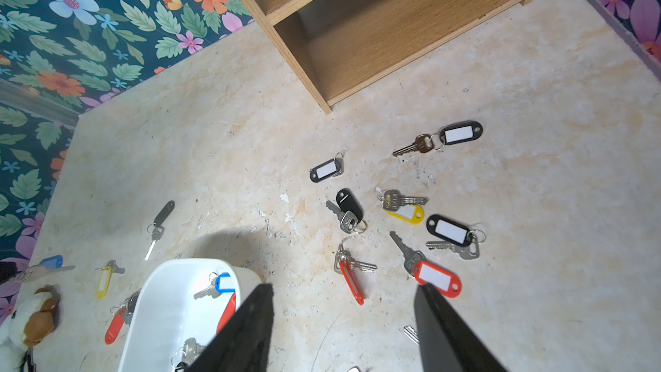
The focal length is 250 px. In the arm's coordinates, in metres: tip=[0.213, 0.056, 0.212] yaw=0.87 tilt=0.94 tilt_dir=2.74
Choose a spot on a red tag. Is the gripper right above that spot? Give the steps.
Red tag: at (432, 274)
Where the gripper would land: (407, 283)
Error right in the picture ≈ 0.026 m
Error up in the picture ≈ 0.008 m
Picture right, in the arm's axes = (cos(yaw), sin(yaw)) = (cos(0.87), sin(0.87)) = (0.645, 0.764)
Picture up, in the arm's axes = (-sin(yaw), cos(yaw)) = (-0.764, 0.645)
Move = error right * picture right + error up * picture up = 0.026 * (0.645, 0.764) + 0.008 * (-0.764, 0.645) = (0.011, 0.025) m
New position = tip + move = (0.213, 0.056) + (0.011, 0.025) = (0.224, 0.081) m
Distance to move = sqrt(0.011^2 + 0.025^2) = 0.027 m
Lined up (within 0.02 m)? 0.027 >= 0.02, so no
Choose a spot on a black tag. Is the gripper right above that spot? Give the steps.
Black tag: at (449, 230)
Where the gripper would land: (407, 283)
Error right in the picture ≈ 0.049 m
Error up in the picture ≈ 0.050 m
Picture right, in the arm's axes = (cos(yaw), sin(yaw)) = (cos(0.87), sin(0.87)) = (0.645, 0.764)
Picture up, in the arm's axes = (-sin(yaw), cos(yaw)) = (-0.764, 0.645)
Move = error right * picture right + error up * picture up = 0.049 * (0.645, 0.764) + 0.050 * (-0.764, 0.645) = (-0.007, 0.070) m
New position = tip + move = (0.213, 0.056) + (-0.007, 0.070) = (0.206, 0.126) m
Distance to move = sqrt((-0.007)^2 + 0.070^2) = 0.070 m
Lined up (within 0.02 m)? 0.070 >= 0.02, so no
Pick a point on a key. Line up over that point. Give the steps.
Key: at (422, 146)
Where the gripper would land: (407, 283)
Error right in the picture ≈ 0.033 m
Error up in the picture ≈ 0.150 m
Picture right, in the arm's axes = (cos(yaw), sin(yaw)) = (cos(0.87), sin(0.87)) = (0.645, 0.764)
Picture up, in the arm's axes = (-sin(yaw), cos(yaw)) = (-0.764, 0.645)
Move = error right * picture right + error up * picture up = 0.033 * (0.645, 0.764) + 0.150 * (-0.764, 0.645) = (-0.093, 0.122) m
New position = tip + move = (0.213, 0.056) + (-0.093, 0.122) = (0.120, 0.178) m
Distance to move = sqrt((-0.093)^2 + 0.122^2) = 0.153 m
Lined up before the move (within 0.02 m)? 0.153 >= 0.02, so no
